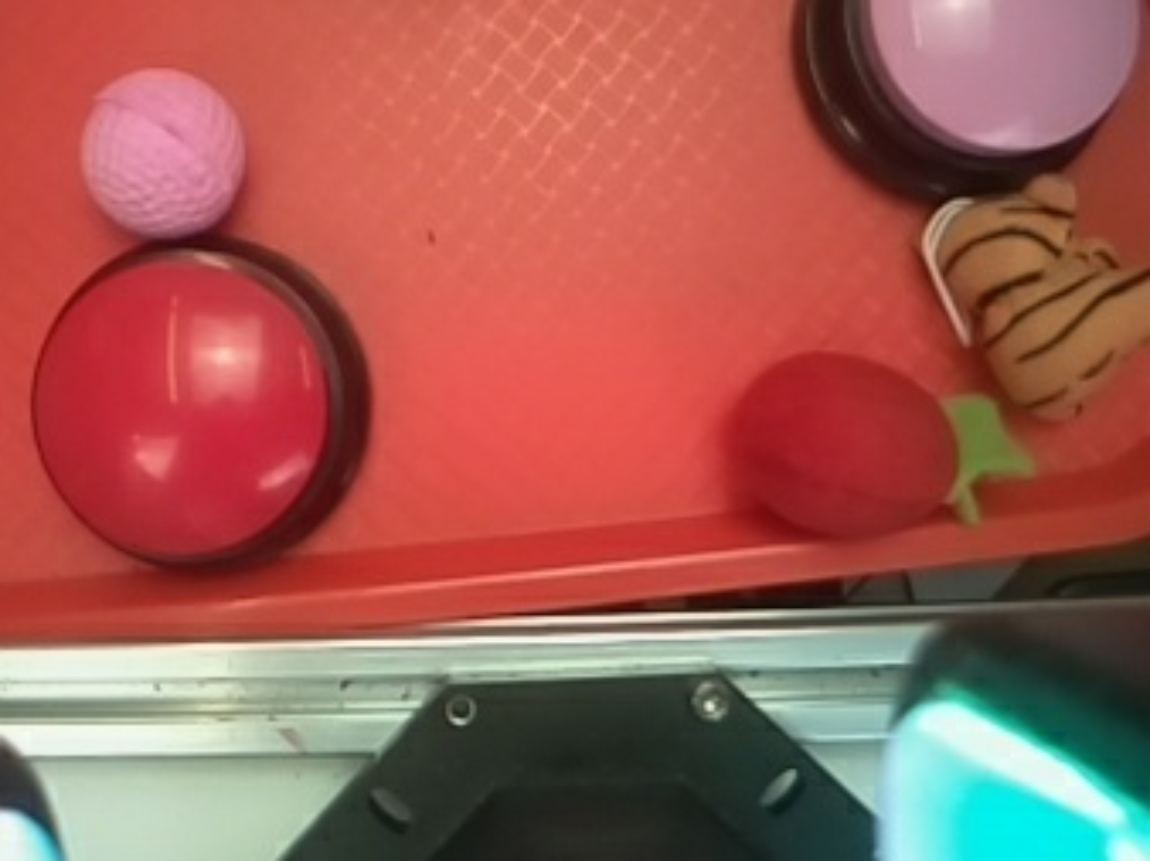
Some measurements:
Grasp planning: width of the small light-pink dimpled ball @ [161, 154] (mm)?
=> 38 mm.
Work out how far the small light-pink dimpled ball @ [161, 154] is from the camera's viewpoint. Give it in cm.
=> 26.6 cm.
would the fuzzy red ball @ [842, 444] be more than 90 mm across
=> No.
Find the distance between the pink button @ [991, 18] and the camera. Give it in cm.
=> 26.9 cm.
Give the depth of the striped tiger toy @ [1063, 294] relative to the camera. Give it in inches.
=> 10.5 in.
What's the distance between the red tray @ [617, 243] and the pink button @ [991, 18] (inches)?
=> 4.2 in.
